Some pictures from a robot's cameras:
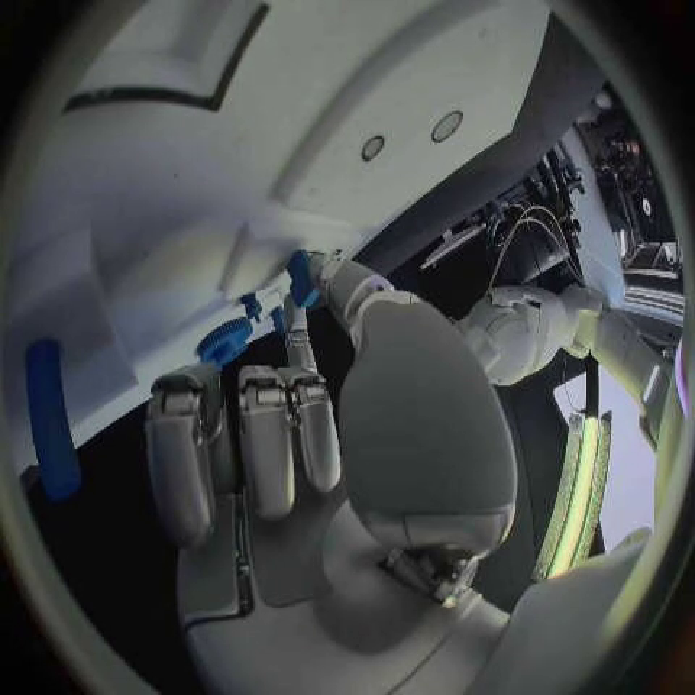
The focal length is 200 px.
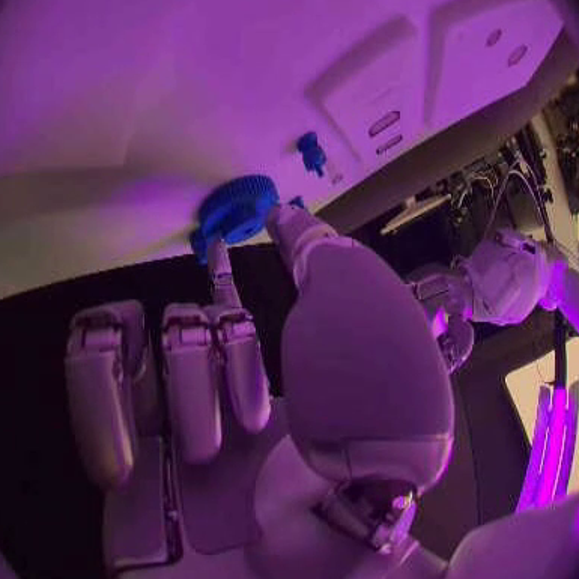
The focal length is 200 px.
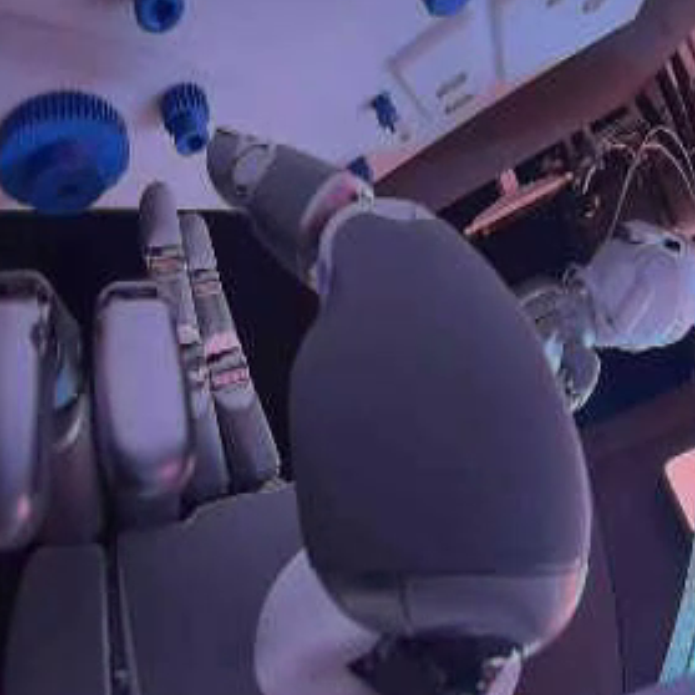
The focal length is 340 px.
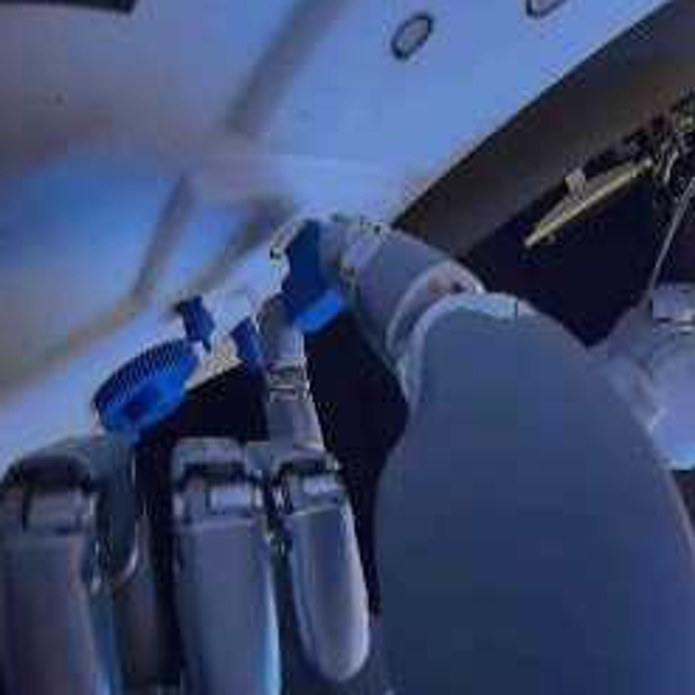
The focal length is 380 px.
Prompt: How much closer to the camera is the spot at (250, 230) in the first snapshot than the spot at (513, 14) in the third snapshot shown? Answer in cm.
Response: 6.4cm

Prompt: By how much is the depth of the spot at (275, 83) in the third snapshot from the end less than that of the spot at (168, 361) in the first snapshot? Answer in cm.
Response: 6.9cm

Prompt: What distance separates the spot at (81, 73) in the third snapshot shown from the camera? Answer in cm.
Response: 7.7cm

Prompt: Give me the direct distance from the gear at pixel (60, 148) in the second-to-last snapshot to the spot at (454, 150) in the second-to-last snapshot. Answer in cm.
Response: 40.0cm

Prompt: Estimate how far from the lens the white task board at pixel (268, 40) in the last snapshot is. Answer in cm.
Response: 7.4cm

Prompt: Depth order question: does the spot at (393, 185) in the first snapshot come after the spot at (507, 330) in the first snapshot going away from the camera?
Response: no

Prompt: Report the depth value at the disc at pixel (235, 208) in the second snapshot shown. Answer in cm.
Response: 12.7cm

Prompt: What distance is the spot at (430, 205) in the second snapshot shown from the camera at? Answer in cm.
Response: 115.9cm

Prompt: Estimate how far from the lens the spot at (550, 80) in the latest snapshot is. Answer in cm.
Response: 15.9cm

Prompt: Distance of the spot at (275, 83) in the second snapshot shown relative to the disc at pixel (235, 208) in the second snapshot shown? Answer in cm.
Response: 7.3cm

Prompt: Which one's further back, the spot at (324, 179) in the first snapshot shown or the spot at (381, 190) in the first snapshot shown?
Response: the spot at (381, 190) in the first snapshot shown

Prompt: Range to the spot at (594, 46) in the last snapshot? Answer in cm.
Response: 14.6cm

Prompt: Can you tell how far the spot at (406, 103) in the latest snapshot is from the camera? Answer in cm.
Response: 11.5cm

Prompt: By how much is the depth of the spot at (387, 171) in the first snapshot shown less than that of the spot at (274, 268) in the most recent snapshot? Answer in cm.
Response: 8.5cm

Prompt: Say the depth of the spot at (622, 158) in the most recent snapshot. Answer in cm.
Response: 108.3cm

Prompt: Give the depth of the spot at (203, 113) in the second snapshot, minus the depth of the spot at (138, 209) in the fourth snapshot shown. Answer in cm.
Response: -3.2cm

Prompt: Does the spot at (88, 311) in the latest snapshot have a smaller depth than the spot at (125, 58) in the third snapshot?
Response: no

